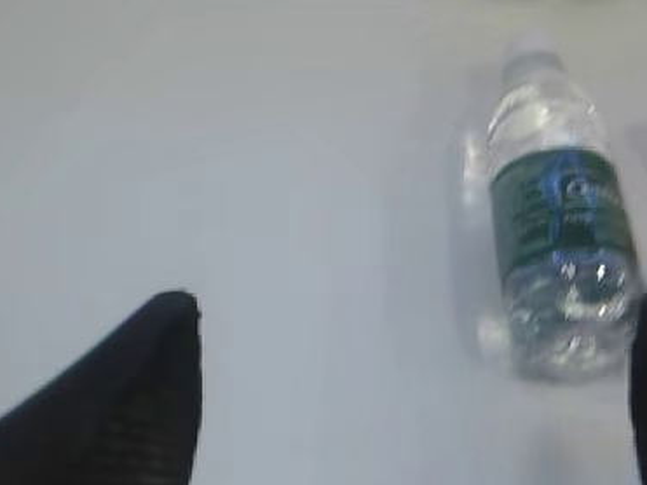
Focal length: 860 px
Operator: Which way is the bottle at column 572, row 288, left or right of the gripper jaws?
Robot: That's right.
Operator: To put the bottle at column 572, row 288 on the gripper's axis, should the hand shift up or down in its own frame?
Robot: It's down in the gripper's frame.
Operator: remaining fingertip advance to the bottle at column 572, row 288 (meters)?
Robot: Approx. 0.194 meters.
